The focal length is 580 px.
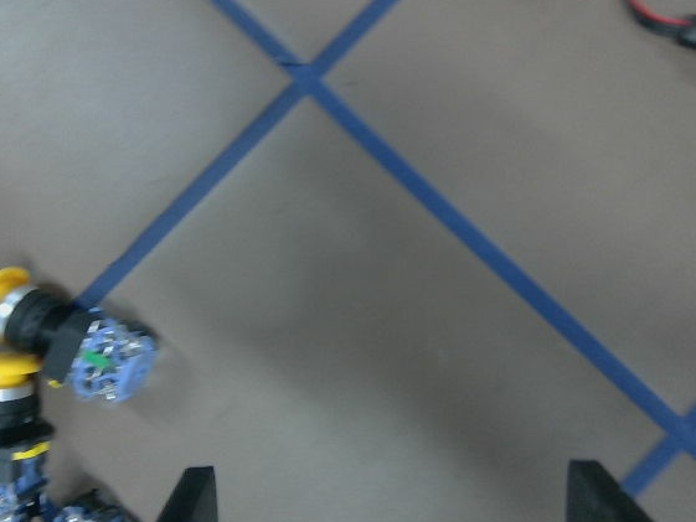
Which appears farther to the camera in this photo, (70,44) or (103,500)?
(70,44)

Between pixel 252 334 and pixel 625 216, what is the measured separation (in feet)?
0.611

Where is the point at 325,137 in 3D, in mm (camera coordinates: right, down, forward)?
(-11, -61, 284)

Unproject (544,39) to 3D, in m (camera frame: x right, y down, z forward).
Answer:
(0.096, -0.109, 0.284)

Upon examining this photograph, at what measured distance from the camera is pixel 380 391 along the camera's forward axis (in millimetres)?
271

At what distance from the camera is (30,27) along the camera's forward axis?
0.296m

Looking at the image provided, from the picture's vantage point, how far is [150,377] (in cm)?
27.6

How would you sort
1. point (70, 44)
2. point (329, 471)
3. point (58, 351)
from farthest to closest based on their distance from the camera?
point (70, 44) > point (329, 471) > point (58, 351)

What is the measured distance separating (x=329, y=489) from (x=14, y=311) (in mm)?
162

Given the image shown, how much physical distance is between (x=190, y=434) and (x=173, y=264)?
82mm

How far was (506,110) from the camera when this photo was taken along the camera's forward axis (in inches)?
11.08

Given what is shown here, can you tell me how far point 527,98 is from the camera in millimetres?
282

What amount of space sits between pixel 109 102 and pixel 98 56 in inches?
0.99

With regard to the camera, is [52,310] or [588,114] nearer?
[52,310]

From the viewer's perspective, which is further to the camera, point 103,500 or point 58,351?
point 103,500

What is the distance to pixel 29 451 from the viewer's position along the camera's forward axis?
251 millimetres

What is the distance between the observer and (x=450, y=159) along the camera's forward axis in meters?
0.280

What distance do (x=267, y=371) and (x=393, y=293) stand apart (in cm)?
7.1

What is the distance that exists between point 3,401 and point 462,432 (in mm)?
206

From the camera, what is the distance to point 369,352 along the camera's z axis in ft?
0.896

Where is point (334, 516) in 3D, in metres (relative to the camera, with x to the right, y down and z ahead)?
(-0.006, 0.119, 0.267)

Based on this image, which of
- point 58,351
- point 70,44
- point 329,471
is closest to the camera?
point 58,351

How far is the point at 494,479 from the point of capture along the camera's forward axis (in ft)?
0.870
